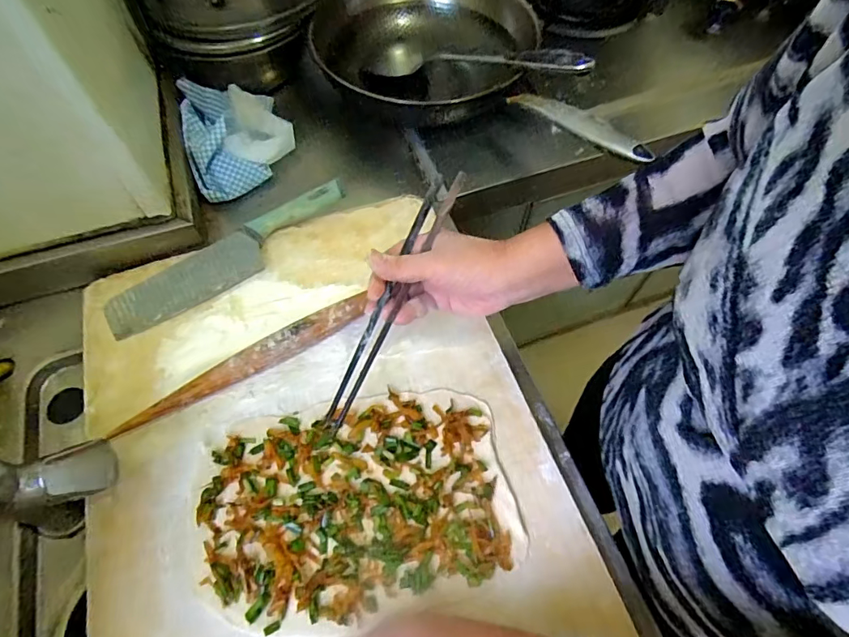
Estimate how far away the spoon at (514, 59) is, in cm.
64.4
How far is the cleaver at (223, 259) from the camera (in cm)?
52.5
